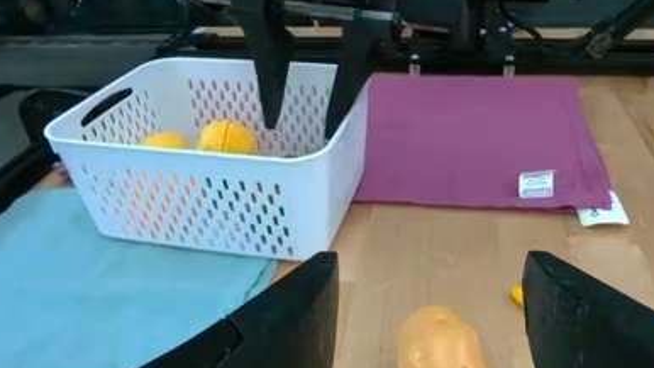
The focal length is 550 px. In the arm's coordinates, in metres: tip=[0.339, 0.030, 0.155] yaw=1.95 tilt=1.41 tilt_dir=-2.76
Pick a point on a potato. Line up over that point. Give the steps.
Potato: at (443, 360)
Spot straight below the gripper: below the image
Offset right in the image: about 0.014 m
Offset up in the image: about 0.097 m
Image right, in the arm's axes = (cos(yaw), sin(yaw)) = (cos(1.95), sin(1.95)) = (-0.370, 0.929)
Image up, in the arm's axes = (-sin(yaw), cos(yaw)) = (-0.929, -0.370)
Move = offset right * image right + offset up * image up = 0.014 * (-0.370, 0.929) + 0.097 * (-0.929, -0.370) = (-0.095, -0.023) m
Target = tip + move = (0.339, 0.030) + (-0.095, -0.023) = (0.244, 0.007) m
Length of the move = sqrt((-0.095)^2 + (-0.023)^2) = 0.098 m
Lined up before the move (within 0.02 m)? 0.098 >= 0.02, so no
